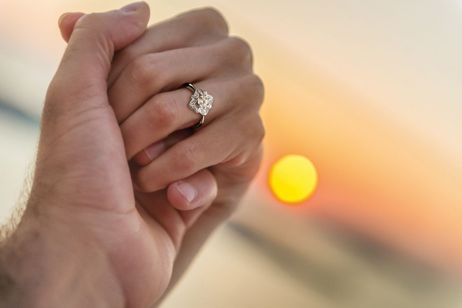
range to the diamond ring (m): 0.228
